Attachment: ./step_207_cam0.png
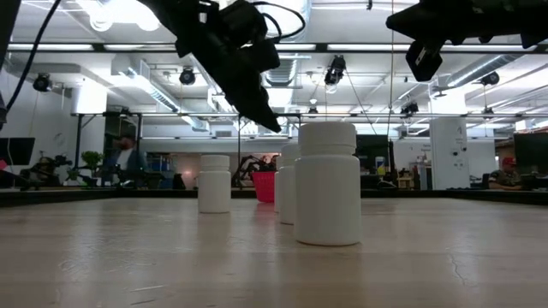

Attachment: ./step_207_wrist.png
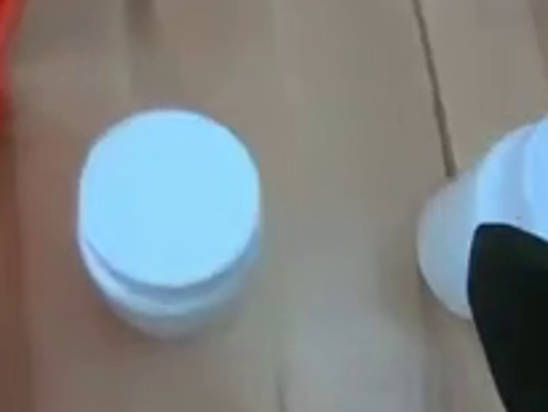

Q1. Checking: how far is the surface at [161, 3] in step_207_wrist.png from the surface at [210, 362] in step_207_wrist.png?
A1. roughly 10.4cm

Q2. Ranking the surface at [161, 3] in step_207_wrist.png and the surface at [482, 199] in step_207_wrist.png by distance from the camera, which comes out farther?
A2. the surface at [161, 3] in step_207_wrist.png

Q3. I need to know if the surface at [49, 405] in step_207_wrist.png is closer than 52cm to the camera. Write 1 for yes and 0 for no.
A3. 1

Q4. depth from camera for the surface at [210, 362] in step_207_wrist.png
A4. roughly 23.0cm

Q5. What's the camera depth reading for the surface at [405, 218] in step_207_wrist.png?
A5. roughly 24.6cm

